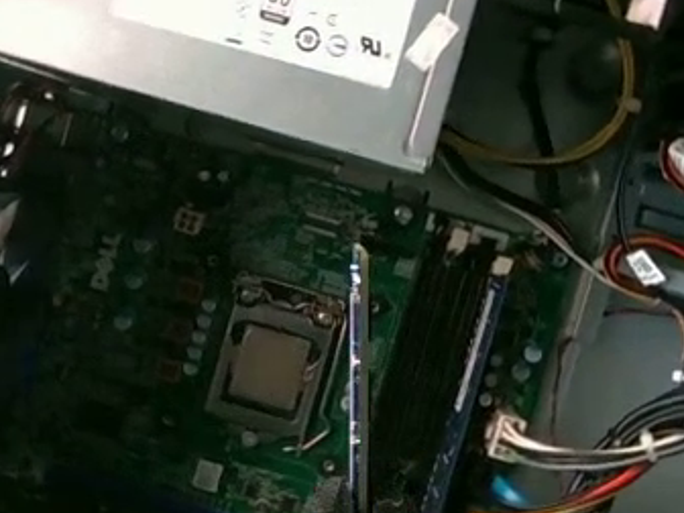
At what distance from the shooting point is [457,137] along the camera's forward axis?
33.9 cm

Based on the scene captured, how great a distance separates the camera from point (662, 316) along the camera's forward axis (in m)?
0.384

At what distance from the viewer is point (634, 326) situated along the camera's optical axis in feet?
1.260

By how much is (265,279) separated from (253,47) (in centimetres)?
16.0

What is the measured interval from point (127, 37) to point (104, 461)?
0.224 meters

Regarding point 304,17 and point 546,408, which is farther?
point 546,408

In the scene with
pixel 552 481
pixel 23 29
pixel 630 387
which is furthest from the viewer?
pixel 630 387

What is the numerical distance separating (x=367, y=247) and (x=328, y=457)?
0.097 meters

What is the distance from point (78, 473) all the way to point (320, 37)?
0.247 m

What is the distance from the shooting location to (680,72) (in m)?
0.348

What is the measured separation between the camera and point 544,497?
0.353m

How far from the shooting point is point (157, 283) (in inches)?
14.20

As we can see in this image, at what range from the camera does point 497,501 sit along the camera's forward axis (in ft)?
1.137

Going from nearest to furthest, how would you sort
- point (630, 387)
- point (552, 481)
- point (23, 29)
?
point (23, 29), point (552, 481), point (630, 387)

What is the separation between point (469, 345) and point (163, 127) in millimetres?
167

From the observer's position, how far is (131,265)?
14.16 inches

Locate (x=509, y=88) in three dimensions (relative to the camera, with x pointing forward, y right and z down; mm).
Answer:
(368, 77, -77)

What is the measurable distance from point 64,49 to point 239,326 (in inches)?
6.81

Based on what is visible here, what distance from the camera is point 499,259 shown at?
34.6 cm

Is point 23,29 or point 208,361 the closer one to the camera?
point 23,29

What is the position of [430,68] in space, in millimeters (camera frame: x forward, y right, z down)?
(216, 24, -51)

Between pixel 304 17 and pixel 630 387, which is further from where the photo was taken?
pixel 630 387

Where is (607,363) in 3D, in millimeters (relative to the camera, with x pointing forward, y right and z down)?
(386, 124, 49)
